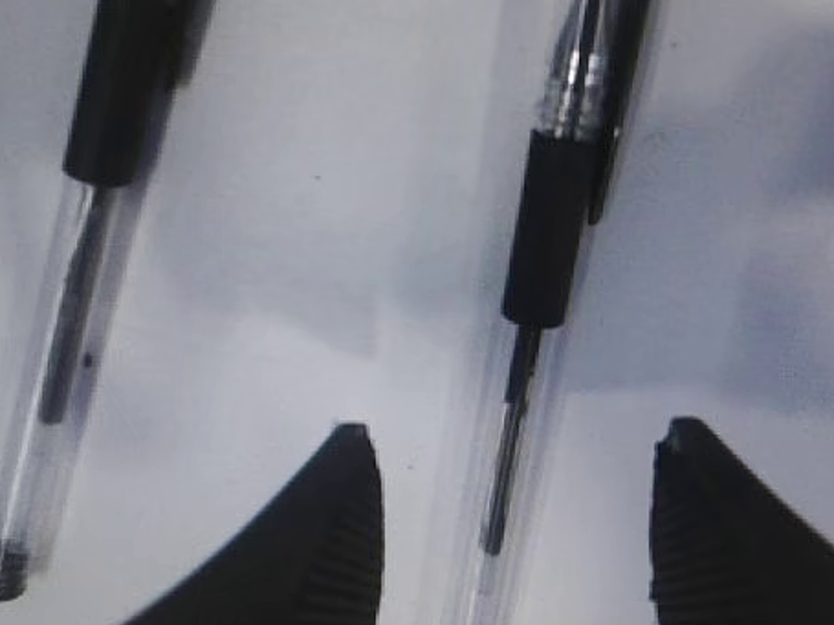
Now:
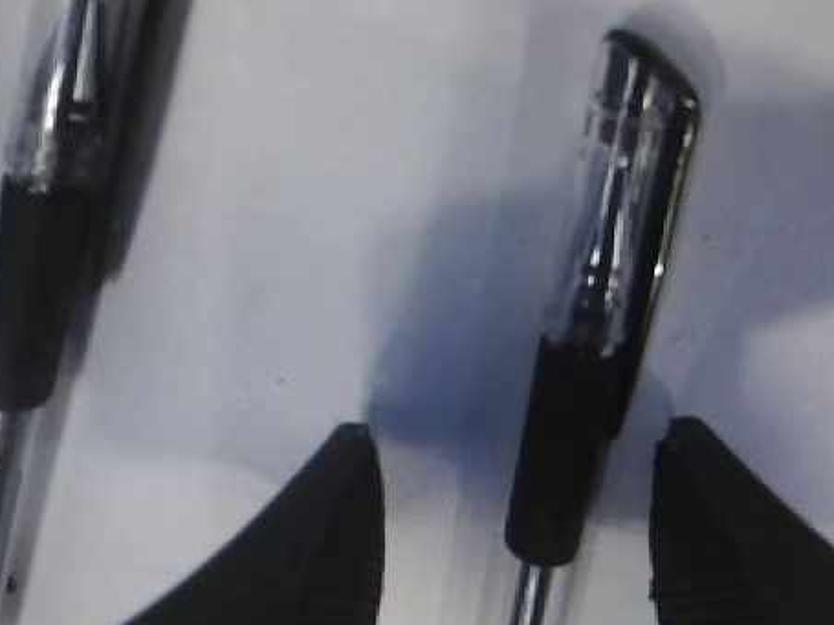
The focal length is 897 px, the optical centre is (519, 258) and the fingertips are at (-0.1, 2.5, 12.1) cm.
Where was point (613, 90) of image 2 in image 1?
out of view
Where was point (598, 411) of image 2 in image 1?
[581, 190]
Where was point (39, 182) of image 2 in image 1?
out of view
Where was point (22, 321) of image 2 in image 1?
[111, 102]
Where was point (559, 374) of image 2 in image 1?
[548, 160]
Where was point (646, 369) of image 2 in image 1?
[624, 168]
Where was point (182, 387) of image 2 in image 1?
[238, 181]
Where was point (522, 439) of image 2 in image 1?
[516, 221]
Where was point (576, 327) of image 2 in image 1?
[561, 116]
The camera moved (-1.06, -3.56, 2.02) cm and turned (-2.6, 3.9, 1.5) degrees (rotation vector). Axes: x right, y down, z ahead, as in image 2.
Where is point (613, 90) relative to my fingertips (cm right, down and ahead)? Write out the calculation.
Same point in image 1: out of view, so can't triangulate
Depth ≈ 10.3 cm
Right of the camera = (x - centre x) · depth / focal length = (613 - 519) · 10.3 / 897 = 1.1 cm
Down from the camera = (y - centre y) · depth / focal length = (90 - 258) · 10.3 / 897 = -1.9 cm
From the fingertips = (right, down, depth) - fingertips = (1.1, -1.9, 10.3) - (-0.1, 2.5, 12.1) = (1.2, -4.4, -1.8) cm
Between the fingers? no
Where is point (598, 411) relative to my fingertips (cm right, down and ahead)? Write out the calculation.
Same point in image 1: (581, 190)
Lens distortion: small
With the camera's turn undone = (581, 190) rotated by (2.6, -3.9, -1.5) degrees = (518, 148)
Shift in y = 148 - 411 = -263 px
Pixels from centre = 148 - 258 = -110 px
Depth = (focal length · move down - pixels from centre · move ahead) / shift = (897 · (-3.56) - (-110) · 2.02) / (-263) = (-3193.32 - (-222.2)) / (-263) = -2971.12 / (-263) = 11.3 cm
Right of the camera = (x - centre x) · depth / focal length = (598 - 519) · 11.3 / 897 = 1.0 cm
Down from the camera = (y - centre y) · depth / focal length = (411 - 258) · 11.3 / 897 = 1.9 cm
From the fingertips = (right, down, depth) - fingertips = (1.0, 1.9, 11.3) - (-0.1, 2.5, 12.1) = (1.1, -0.6, -0.8) cm
Between the fingers? yes
